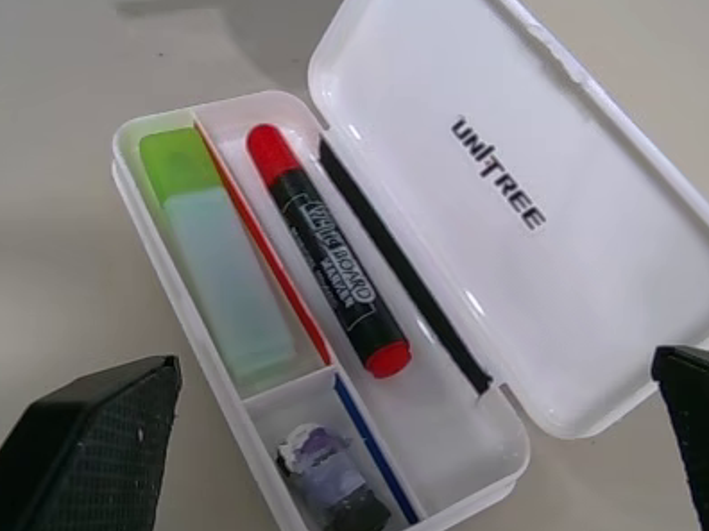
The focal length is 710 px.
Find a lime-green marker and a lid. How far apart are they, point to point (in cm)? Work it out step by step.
Lime-green marker: pixel (224, 274), depth ≈ 26.2 cm
Lid: pixel (572, 252), depth ≈ 24.7 cm
Difference across the image ≈ 12.5 cm
Depth difference = 26.2 - 24.7 = 1.5 cm
Straight-line distance = sqrt(difference across the image^2 + depth difference^2) = sqrt(12.5^2 + 1.5^2) = 12.6 cm
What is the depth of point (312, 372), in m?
0.258
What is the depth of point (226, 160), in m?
0.308
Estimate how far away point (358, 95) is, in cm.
31.7
